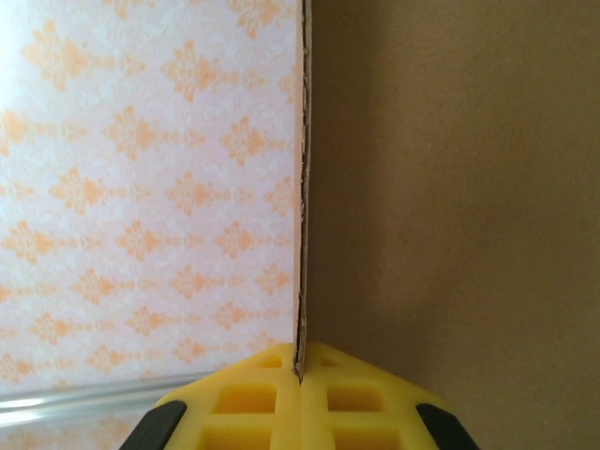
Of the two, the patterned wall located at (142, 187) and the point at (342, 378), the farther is the patterned wall located at (142, 187).
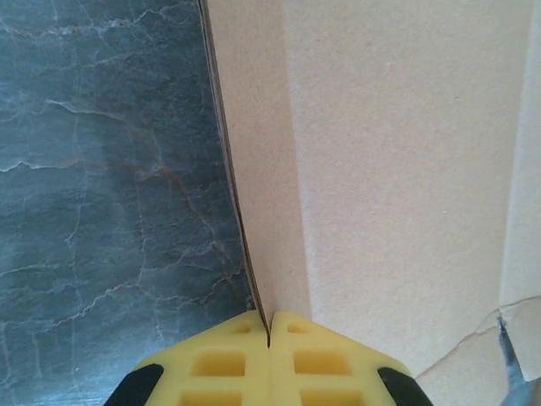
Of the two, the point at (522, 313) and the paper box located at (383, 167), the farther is the point at (522, 313).
